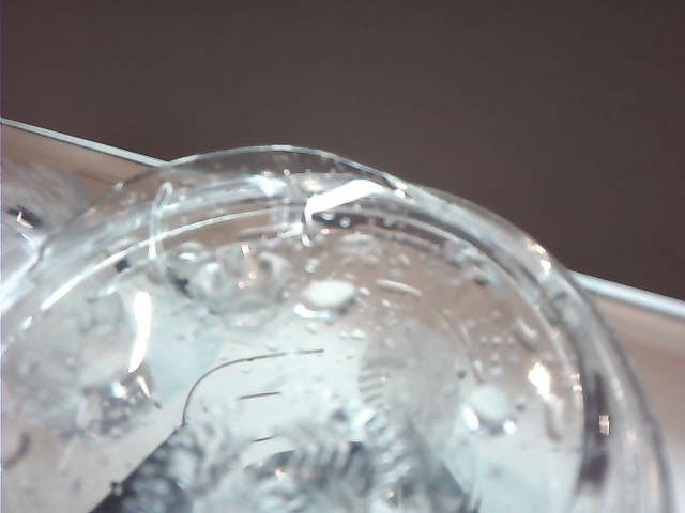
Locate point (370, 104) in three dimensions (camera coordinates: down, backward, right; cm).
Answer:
(-10.7, -34.5, 1.6)

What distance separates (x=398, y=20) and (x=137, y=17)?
0.256 meters

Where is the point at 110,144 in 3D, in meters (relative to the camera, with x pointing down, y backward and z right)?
(-0.135, -0.598, -0.291)

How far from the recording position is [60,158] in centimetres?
65.0

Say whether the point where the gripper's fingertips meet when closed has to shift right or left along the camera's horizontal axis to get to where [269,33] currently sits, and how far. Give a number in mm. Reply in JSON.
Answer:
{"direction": "left", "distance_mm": 49}

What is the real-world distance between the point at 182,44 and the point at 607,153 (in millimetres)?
339

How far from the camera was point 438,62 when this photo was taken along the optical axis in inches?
11.72

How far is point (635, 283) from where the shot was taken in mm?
319

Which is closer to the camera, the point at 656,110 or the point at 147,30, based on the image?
the point at 656,110

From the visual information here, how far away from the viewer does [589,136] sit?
276mm

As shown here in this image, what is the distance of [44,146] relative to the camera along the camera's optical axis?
0.687 meters

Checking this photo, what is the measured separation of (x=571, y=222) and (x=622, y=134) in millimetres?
68

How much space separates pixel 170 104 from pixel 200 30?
0.106 m

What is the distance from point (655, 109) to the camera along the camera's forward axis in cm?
24.9

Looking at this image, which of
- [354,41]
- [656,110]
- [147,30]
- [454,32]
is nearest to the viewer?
[656,110]

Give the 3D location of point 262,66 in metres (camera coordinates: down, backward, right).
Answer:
(-0.146, -0.378, -0.066)

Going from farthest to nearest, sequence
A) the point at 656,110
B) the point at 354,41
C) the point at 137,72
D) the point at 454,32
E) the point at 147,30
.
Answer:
the point at 137,72, the point at 147,30, the point at 354,41, the point at 454,32, the point at 656,110

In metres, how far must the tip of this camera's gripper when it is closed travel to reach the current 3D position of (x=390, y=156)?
0.294

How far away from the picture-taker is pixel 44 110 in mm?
637

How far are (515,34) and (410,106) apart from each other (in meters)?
0.082

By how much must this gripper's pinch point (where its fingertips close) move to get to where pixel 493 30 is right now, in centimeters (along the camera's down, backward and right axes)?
(-16.1, -17.3, 8.9)

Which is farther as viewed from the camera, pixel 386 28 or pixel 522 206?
pixel 522 206

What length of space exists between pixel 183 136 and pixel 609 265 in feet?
1.328

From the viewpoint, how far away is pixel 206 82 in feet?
1.401

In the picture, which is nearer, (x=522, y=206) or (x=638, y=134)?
(x=638, y=134)

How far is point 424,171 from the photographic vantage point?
1.166 feet
